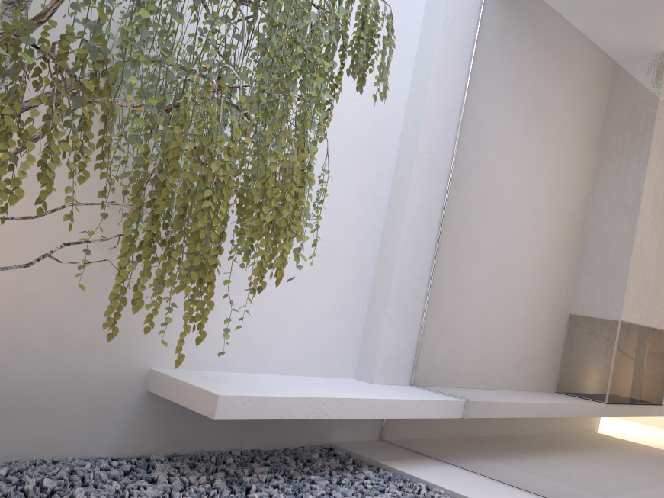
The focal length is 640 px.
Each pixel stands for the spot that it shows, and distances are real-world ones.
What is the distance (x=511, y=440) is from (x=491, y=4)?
2.74 meters

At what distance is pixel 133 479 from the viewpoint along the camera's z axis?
9.81ft

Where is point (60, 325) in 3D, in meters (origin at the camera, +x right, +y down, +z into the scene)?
(-1.10, 0.34, 3.19)

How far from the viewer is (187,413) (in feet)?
11.4

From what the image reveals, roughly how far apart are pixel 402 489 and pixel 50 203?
198 centimetres

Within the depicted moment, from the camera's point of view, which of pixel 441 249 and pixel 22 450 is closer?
pixel 22 450

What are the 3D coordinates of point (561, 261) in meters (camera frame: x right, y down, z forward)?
(1.18, 0.05, 3.26)

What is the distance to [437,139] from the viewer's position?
4.07m

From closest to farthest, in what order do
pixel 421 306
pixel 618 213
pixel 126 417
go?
pixel 618 213 → pixel 126 417 → pixel 421 306

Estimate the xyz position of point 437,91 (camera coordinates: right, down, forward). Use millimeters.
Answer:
(615, -971, 4047)

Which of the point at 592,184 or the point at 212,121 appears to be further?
the point at 592,184

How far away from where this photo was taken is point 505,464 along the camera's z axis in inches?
129

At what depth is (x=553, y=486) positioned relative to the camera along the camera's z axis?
9.85 feet

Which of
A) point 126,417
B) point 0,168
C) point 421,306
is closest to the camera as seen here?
point 0,168

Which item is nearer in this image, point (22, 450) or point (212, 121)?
point (212, 121)

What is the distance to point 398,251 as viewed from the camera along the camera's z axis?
393 cm

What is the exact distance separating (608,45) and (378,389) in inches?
89.0

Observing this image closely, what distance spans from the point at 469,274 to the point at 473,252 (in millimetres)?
136

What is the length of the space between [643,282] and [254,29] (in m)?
1.97

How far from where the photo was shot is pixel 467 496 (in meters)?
2.97

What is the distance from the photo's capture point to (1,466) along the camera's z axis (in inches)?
119

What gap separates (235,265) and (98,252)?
0.61 m

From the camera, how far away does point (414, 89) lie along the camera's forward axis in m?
4.13
